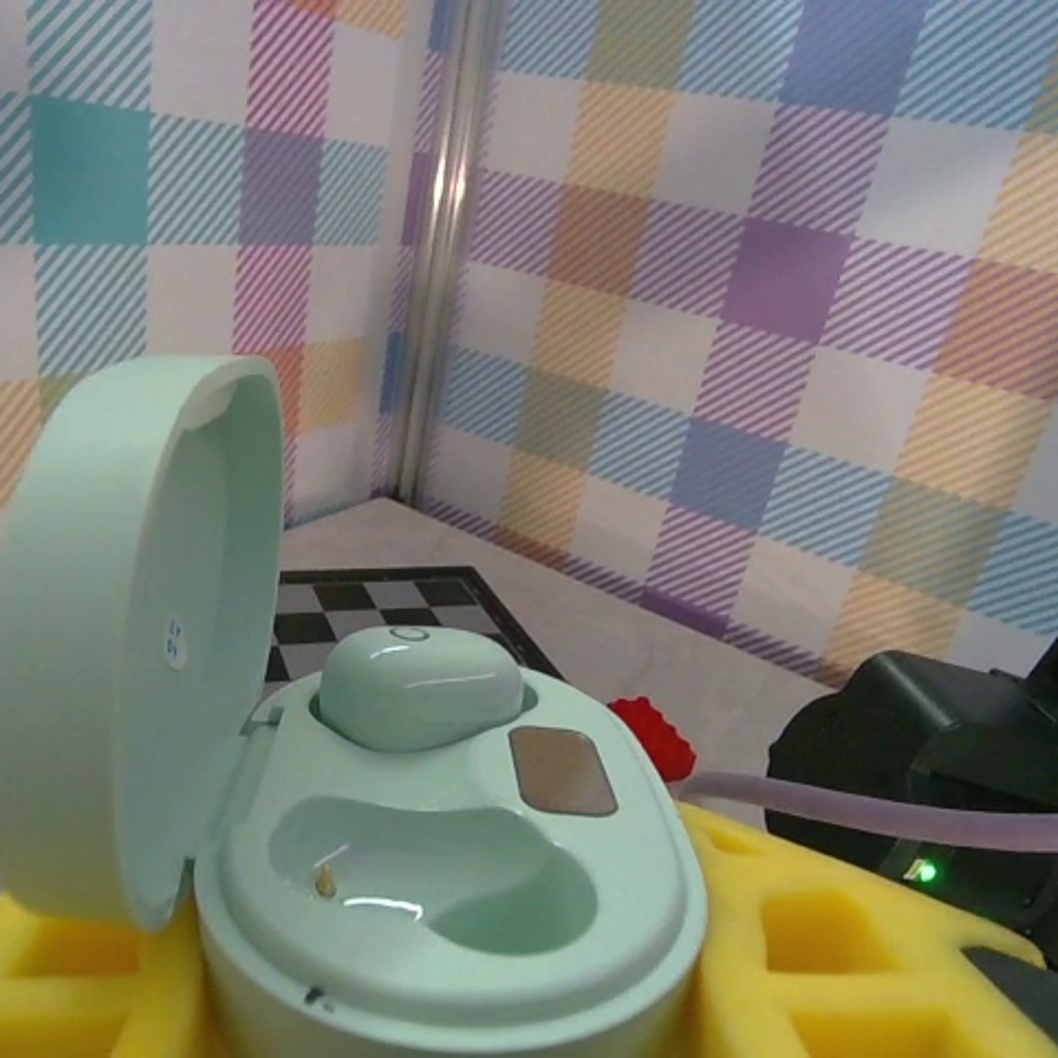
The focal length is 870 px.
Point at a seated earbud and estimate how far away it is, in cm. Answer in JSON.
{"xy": [400, 688], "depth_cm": 8.1}
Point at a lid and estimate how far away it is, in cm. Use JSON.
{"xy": [131, 600], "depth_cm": 5.2}
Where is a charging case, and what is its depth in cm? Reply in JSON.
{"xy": [488, 893], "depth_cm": 6.7}
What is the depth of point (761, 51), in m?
0.692
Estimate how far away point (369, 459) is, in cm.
94.8
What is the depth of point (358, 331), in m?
0.858
